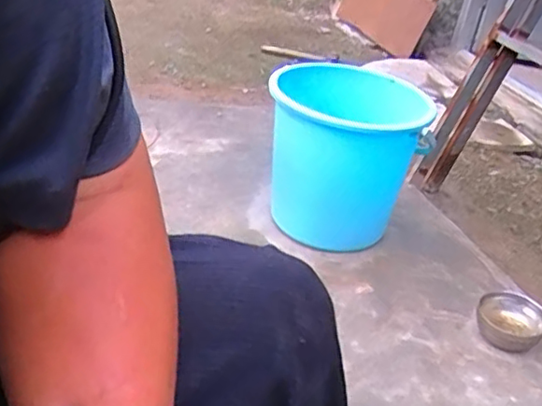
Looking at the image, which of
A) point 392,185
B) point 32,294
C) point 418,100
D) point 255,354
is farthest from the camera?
point 392,185

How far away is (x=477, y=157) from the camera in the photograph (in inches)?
73.64

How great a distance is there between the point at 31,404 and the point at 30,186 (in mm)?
99

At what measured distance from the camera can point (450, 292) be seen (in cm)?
123.8

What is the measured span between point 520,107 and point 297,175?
48.44 inches

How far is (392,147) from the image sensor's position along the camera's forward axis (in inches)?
49.72

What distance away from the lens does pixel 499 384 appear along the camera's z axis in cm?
102.1

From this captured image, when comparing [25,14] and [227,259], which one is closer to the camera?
[25,14]

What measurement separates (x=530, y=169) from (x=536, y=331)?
87.7 cm

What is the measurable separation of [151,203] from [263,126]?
1.553m

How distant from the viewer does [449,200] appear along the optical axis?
1627 millimetres

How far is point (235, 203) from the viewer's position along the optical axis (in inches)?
62.04

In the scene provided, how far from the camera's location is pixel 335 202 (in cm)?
141.2

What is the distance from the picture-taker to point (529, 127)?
2086 millimetres

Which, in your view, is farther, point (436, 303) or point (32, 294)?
point (436, 303)

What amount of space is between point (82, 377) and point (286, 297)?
0.474ft

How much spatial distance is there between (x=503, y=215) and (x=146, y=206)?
140.7cm

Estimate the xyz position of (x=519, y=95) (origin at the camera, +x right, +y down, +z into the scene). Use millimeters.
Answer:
(935, -405, 2310)

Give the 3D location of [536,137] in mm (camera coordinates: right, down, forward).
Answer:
(863, -213, 1980)

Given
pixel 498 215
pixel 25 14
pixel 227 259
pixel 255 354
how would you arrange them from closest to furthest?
1. pixel 25 14
2. pixel 255 354
3. pixel 227 259
4. pixel 498 215

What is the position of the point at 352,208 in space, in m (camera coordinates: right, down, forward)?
(0.186, 0.013, 1.406)

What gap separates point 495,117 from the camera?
2.184 metres
